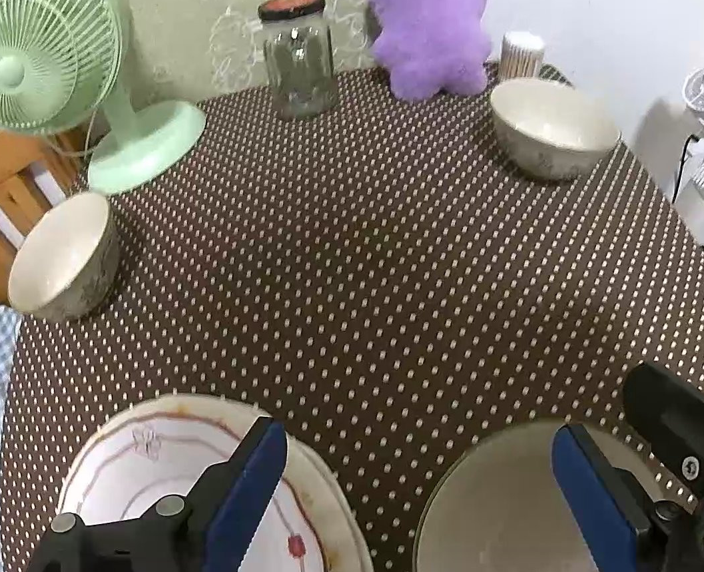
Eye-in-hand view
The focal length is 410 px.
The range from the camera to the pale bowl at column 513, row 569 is 13.6 centimeters.
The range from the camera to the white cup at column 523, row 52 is 40.8 centimeters.
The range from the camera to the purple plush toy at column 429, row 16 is 37.1 centimeters.
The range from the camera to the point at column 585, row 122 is 33.0 centimeters.
